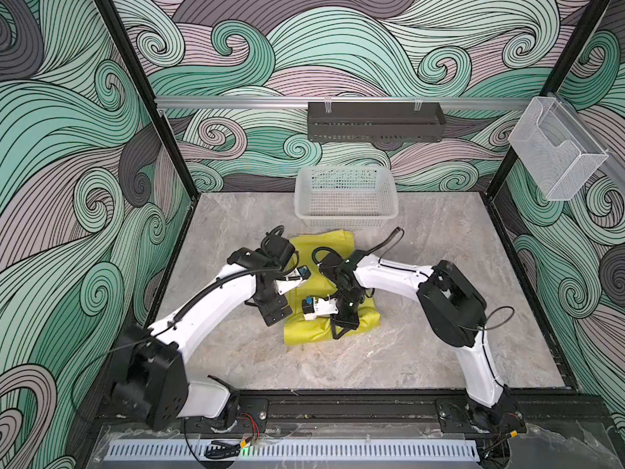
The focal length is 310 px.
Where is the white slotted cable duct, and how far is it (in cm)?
(116, 450), 71.0 cm
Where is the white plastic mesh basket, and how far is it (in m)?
(363, 195), 1.215 m
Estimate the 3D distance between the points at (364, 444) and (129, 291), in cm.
73.2
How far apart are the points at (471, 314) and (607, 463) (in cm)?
53.9
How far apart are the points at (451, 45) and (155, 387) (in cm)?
100.4
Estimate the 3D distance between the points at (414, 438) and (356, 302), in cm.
33.0
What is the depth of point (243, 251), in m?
0.605
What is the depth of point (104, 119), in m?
0.784
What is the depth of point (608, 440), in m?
0.719
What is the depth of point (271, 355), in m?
0.848
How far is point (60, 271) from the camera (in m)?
0.655
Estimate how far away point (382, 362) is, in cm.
83.5
